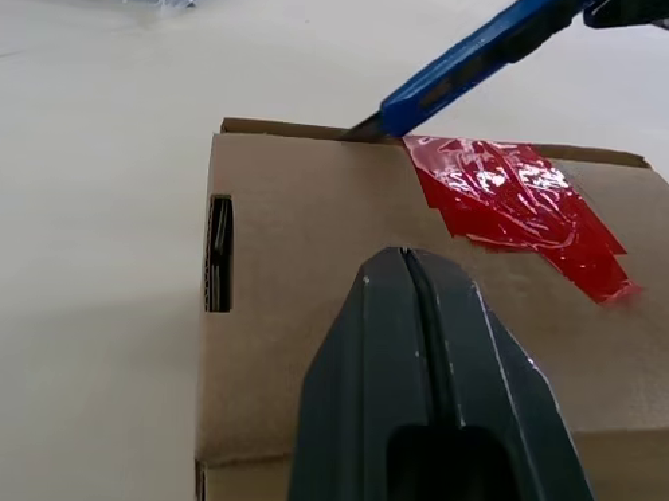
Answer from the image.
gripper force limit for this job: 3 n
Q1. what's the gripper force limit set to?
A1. 3 n

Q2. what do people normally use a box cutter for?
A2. it's normally used for slicing through tape, cardboard and packaging.

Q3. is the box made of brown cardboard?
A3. yes, brown cardboard

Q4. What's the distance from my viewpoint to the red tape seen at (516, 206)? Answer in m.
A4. Around 0.13 m.

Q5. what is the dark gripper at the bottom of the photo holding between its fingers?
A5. nothing that i can see

